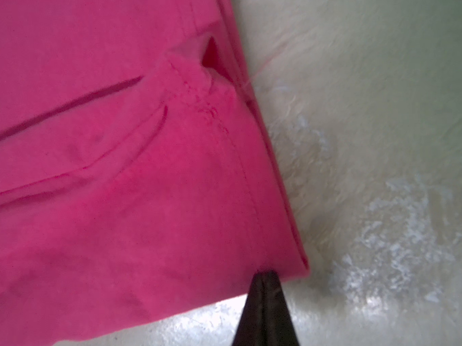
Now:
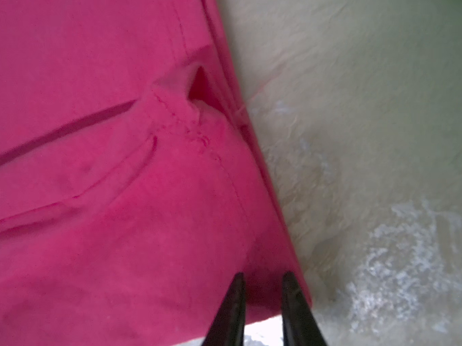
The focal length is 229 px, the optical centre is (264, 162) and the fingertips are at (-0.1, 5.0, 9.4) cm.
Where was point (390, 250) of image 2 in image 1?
[384, 223]
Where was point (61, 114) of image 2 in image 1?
[71, 89]
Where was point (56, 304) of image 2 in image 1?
[62, 273]
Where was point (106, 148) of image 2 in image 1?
[117, 118]
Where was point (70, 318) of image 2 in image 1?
[74, 286]
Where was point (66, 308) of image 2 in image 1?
[71, 276]
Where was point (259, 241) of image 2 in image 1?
[260, 214]
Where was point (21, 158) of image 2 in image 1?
[34, 127]
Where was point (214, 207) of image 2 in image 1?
[219, 179]
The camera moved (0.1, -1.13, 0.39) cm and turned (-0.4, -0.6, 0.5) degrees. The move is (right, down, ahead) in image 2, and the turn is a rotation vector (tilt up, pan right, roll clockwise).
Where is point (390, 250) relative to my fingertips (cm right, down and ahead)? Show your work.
Same point in image 1: (384, 223)
Lens distortion: small
With the camera's turn undone = (384, 223) rotated by (0.4, 0.6, -0.5) degrees = (387, 221)
Shift in y = 221 − 250 = -29 px
Pixels from centre = 221 − 162 = 59 px
Depth = (focal length × move down − pixels from centre × move ahead) / shift = (229 × (-1.13) − 59 × 0.39) / (-29) = (-258.77 − 23.01) / (-29) = -281.78 / (-29) = 9.7 cm
Right of the camera ≈ 5.4 cm
Down from the camera ≈ 3.5 cm
From the fingertips = (right, down, depth) − fingertips = (5.4, 3.5, 9.7) − (-0.1, 5.0, 9.4) = (5.5, -1.5, 0.3) cm
If I closed now, would that point be between the fingertips? no
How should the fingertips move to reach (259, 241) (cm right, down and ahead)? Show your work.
Same point in image 1: (260, 214)
Lens distortion: small, but non-square pixels can throw off triangulation
Estimated depth ≈ 9.8 cm
Right of the camera ≈ -0.2 cm
Down from the camera ≈ 3.1 cm
From the fingertips = (right, down, depth) − fingertips = (-0.2, 3.1, 9.8) − (-0.1, 5.0, 9.4) = (-0.1, -1.9, 0.4) cm
If I closed now, would that point be between the fingertips? maybe
